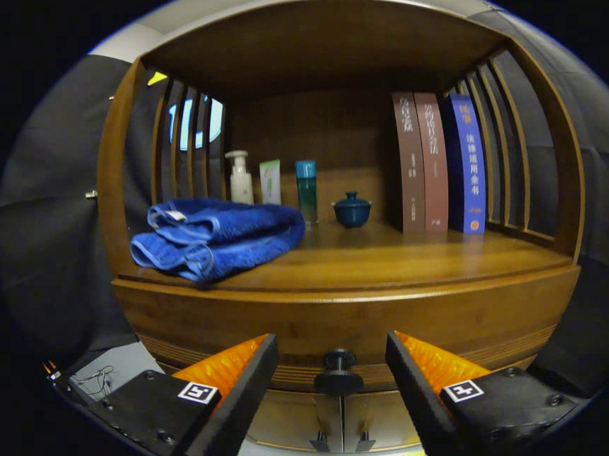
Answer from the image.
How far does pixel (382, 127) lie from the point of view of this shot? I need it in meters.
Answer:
Approximately 0.448m.
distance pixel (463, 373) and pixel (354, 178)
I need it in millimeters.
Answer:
Approximately 466mm.
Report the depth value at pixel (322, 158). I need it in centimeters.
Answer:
Approximately 48.9cm.
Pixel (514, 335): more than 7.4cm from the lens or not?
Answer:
Yes.
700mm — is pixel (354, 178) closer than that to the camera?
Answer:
Yes.
